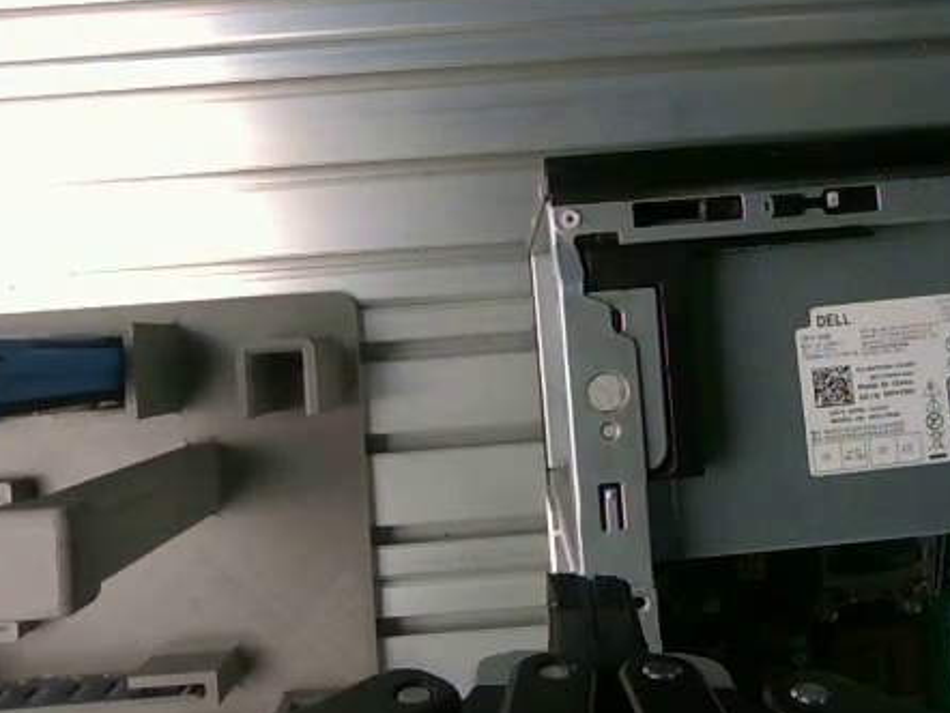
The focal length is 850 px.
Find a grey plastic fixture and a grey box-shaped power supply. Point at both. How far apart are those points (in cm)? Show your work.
Grey plastic fixture: at (274, 559), depth ≈ 36.2 cm
Grey box-shaped power supply: at (940, 387), depth ≈ 21.6 cm
Gap across the image ≈ 23.3 cm
Depth gap = 36.2 − 21.6 = 14.6 cm
Distance = √(gap across the image² + depth gap²) = √(23.3² + 14.6²) = 27.5 cm
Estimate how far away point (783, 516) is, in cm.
21.4
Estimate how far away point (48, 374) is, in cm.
27.7
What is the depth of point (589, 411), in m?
0.200
